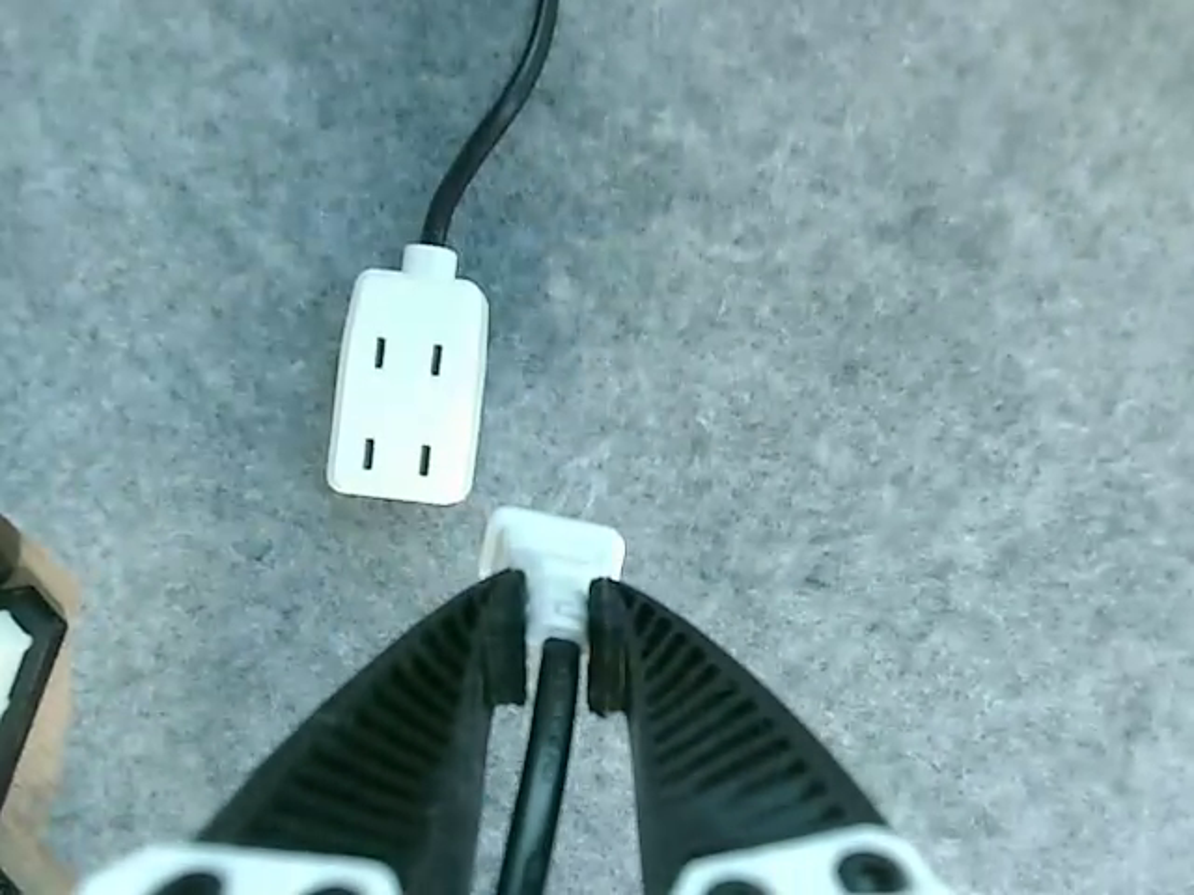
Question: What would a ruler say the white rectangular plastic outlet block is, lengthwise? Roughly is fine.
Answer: 2 in

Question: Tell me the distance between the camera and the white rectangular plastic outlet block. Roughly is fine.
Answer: 7 in

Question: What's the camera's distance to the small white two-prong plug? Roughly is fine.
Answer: 6 in

